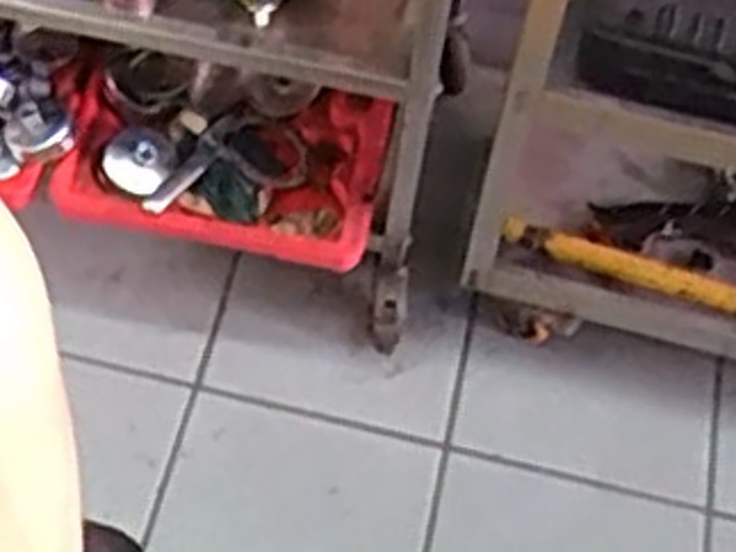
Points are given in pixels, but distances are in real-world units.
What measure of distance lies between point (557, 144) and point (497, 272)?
0.22 metres

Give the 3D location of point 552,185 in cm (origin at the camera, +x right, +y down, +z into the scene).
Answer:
(23.9, -11.7, 177.2)

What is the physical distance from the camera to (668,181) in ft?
5.65

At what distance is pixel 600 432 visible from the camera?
1.68m

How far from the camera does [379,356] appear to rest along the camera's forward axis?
1.71m

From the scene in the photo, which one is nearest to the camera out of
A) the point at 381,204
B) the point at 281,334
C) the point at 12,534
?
the point at 12,534

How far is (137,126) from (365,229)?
29.5 cm

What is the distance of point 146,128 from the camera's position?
1.56 m

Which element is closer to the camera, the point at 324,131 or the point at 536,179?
the point at 324,131

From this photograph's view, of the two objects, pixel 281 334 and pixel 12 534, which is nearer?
pixel 12 534

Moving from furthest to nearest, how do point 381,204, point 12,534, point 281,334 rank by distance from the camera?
1. point 281,334
2. point 381,204
3. point 12,534

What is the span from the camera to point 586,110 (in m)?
1.37

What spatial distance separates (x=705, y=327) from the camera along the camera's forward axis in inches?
63.43

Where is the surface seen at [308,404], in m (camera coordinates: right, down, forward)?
(-0.073, 0.157, 1.677)

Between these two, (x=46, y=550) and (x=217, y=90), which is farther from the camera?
(x=217, y=90)

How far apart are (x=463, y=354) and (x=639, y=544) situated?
0.30 m

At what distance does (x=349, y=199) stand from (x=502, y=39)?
391 mm

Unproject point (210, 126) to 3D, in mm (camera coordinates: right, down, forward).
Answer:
(-187, -177, 1594)

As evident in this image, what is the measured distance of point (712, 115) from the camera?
4.286 ft

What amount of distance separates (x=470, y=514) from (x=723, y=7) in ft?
2.13

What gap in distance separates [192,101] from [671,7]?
572mm

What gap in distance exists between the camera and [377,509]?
5.238ft

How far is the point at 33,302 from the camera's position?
0.38 m
